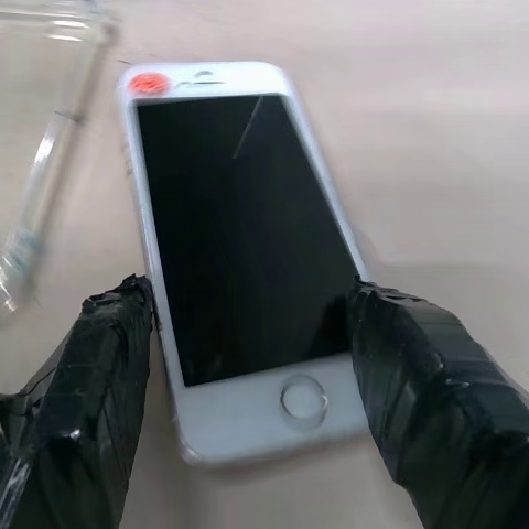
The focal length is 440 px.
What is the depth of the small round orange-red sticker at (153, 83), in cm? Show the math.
True size ≈ 1.3 cm
Opposite edges: (128, 85), (168, 82)
Size in the image = √((168 − 128)² + (85 − 82)²) = 40 px
Distance from the camera = focal length × true size ÷ size in the image = 440 × 1.3 ÷ 40 = 14.3 cm
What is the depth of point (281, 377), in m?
0.095
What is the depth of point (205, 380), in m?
0.095
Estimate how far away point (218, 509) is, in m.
0.086
